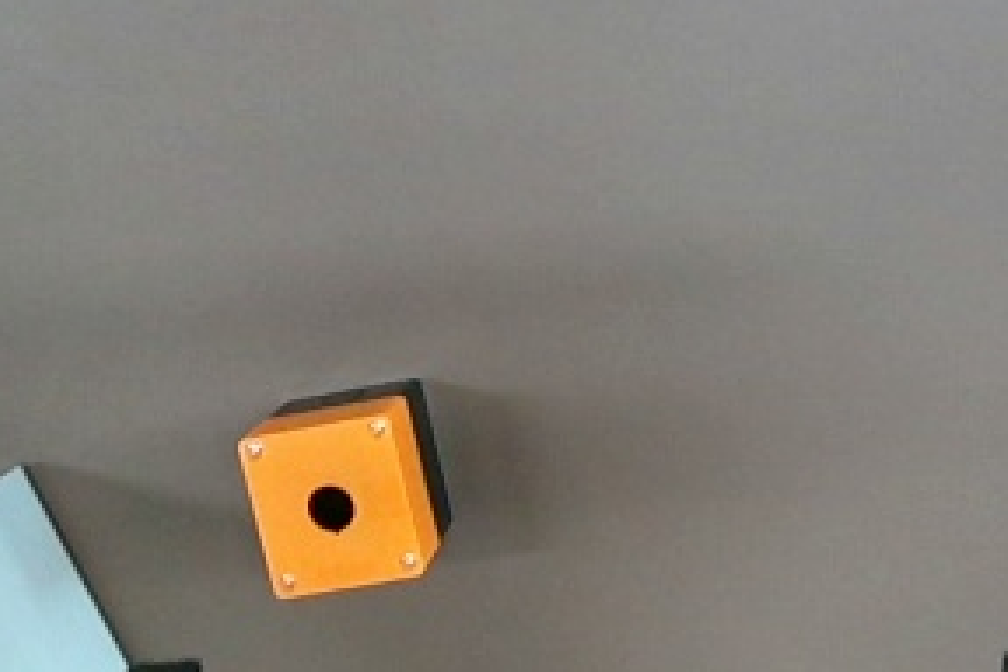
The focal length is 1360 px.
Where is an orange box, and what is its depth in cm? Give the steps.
Position in the image: (341, 470)
Edges: (252, 512), (440, 471)
Size in pixels = √((440 - 252)² + (512 - 471)²) = 192 px
True size ≈ 8.7 cm
Depth = focal length × true size / size in pixels = 1360 × 8.7 / 192 = 61.6 cm
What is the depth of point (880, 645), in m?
0.675
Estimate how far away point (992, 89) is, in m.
0.634
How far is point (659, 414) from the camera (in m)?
0.664
